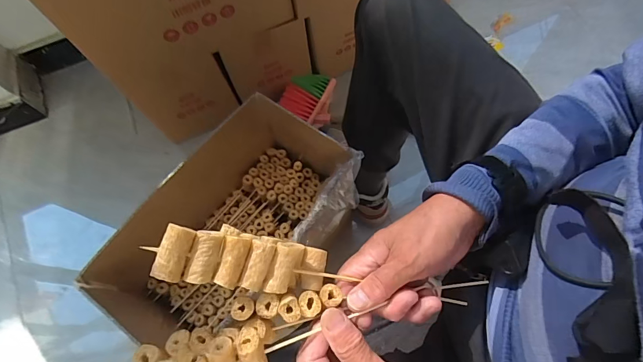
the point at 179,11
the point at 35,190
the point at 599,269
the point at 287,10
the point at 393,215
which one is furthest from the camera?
the point at 35,190

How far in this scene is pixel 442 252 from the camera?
283 millimetres

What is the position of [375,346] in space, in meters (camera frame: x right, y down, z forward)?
(0.063, 0.189, 0.411)

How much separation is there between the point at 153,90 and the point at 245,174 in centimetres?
26.1

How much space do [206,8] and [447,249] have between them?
59.2cm

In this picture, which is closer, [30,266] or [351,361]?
[351,361]

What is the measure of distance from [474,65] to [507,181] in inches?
6.52

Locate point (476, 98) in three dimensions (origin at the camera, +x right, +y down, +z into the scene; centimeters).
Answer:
(18.1, -9.5, 41.2)

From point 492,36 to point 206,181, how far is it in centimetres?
87.9

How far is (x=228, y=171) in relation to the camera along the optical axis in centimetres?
68.7

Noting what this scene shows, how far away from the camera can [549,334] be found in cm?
26.3

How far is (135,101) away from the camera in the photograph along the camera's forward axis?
30.82 inches

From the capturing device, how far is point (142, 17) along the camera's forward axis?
634mm

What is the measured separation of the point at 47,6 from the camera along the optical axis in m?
0.562

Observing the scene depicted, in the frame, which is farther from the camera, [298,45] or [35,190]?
[35,190]

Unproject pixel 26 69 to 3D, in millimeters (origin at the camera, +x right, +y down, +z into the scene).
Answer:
(-748, -283, 1015)

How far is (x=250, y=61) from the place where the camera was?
2.723 ft

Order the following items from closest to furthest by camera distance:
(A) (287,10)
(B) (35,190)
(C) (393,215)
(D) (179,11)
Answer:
(D) (179,11), (A) (287,10), (C) (393,215), (B) (35,190)

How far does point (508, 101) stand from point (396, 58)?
144 mm

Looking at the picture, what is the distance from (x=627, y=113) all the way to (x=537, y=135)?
0.282 ft

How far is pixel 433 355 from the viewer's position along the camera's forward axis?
38.6 cm

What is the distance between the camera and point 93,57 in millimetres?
653

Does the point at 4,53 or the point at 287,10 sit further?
the point at 4,53
